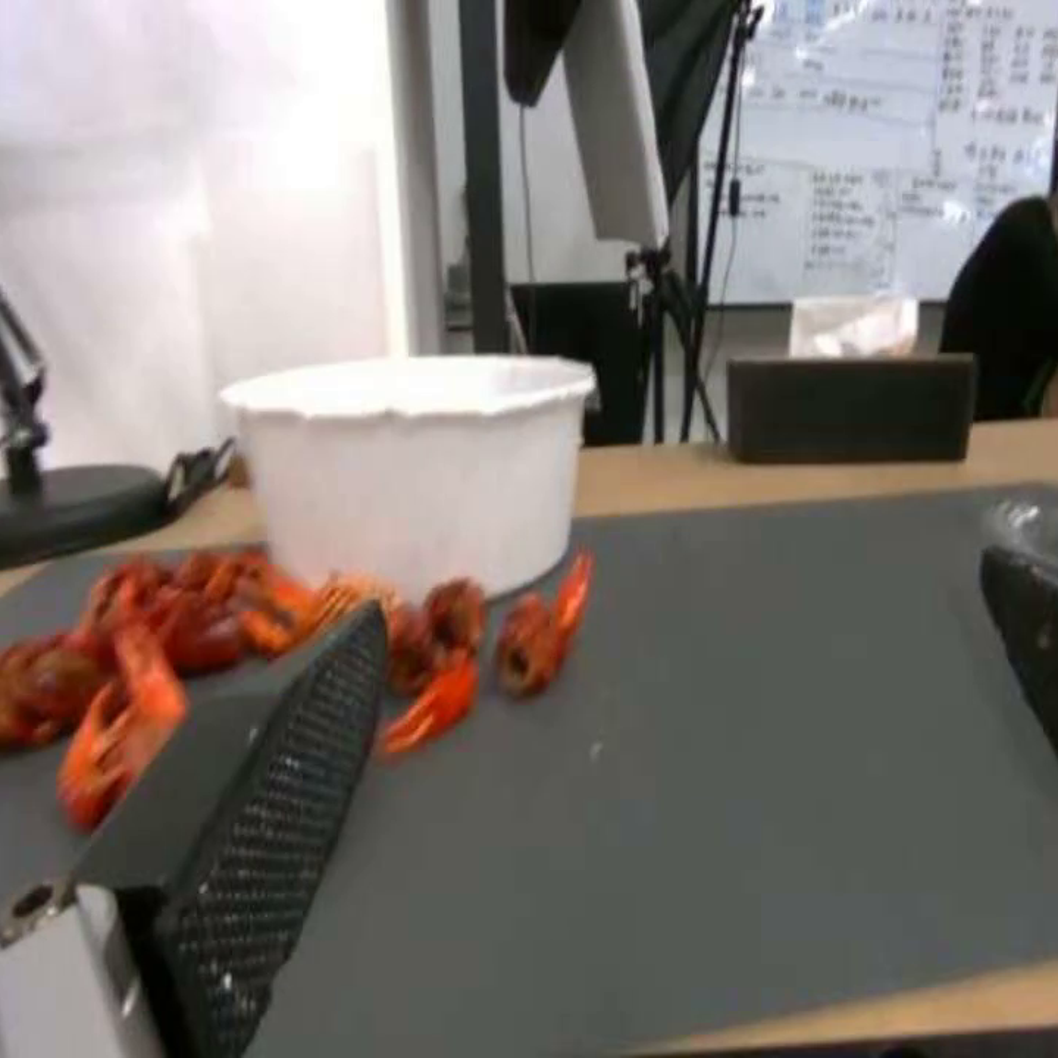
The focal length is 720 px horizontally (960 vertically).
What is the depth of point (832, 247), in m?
2.544
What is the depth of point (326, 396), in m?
0.506
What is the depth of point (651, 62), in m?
1.229
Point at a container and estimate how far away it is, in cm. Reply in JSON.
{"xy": [412, 472], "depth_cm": 36.5}
